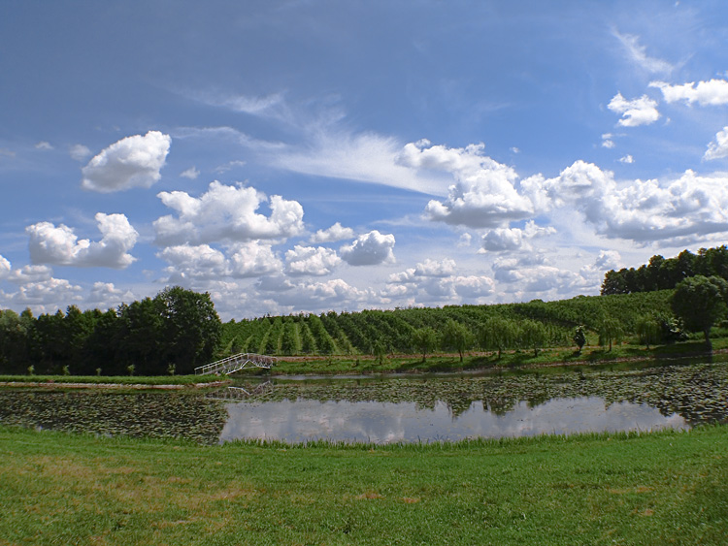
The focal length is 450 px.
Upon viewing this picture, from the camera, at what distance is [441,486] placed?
441 inches

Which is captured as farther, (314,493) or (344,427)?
(344,427)

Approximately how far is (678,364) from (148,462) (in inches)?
1696

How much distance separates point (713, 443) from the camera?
44.8ft

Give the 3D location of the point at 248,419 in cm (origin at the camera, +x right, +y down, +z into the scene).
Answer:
(-693, 876, 2705)

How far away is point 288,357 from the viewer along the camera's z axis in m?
59.0

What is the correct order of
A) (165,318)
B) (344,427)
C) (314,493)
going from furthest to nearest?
(165,318) → (344,427) → (314,493)

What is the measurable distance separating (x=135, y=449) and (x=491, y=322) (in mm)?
40945

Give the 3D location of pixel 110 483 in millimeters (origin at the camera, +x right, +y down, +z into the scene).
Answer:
(-6439, 5343, 11477)

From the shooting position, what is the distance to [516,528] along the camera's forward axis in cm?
845

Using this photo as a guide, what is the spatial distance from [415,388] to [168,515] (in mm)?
28962

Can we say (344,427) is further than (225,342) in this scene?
No

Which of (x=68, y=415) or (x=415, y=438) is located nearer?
(x=415, y=438)

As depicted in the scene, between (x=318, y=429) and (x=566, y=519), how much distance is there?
53.9ft

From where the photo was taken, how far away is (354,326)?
76.4m

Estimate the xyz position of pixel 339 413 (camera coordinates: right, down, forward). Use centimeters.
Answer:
(-151, 858, 2759)

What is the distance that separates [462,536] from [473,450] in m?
8.25

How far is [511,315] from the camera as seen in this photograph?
7531 cm

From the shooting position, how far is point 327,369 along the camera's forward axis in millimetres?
50625

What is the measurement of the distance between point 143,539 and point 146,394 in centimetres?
3516

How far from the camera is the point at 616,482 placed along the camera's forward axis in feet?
34.2

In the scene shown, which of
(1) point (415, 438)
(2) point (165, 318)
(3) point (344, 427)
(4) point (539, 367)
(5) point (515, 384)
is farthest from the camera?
(2) point (165, 318)

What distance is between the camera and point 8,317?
206 feet
